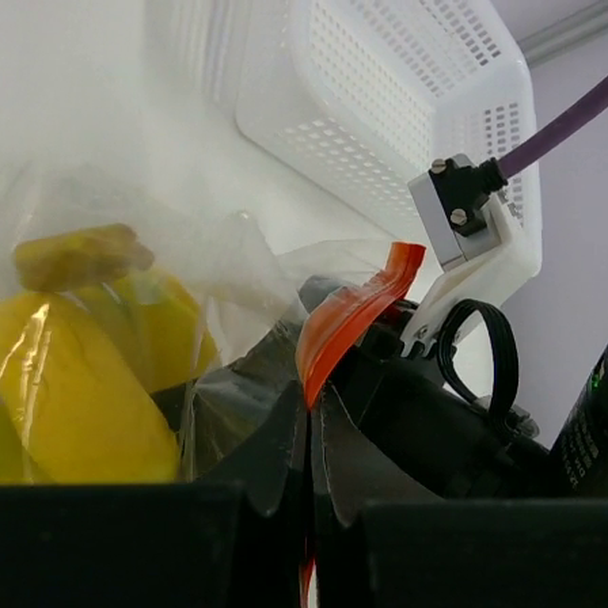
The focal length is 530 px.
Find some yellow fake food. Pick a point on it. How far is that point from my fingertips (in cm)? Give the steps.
Where the fingertips would meet: pixel (308, 395), depth ≈ 14.9 cm
Yellow fake food: pixel (88, 424), depth ≈ 21.2 cm
Ahead = object depth - fingertip depth = 21.2 - 14.9 = 6.3 cm
Right of the fingertips ≈ -8.8 cm
Down from the fingertips ≈ 2.0 cm
Distance = sqrt(ahead^2 + right^2 + down^2) = sqrt(6.3^2 + (-8.8)^2 + 2.0^2) = 11.0 cm
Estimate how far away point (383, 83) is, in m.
0.542
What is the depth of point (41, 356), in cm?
21.4
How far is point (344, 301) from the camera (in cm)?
15.0
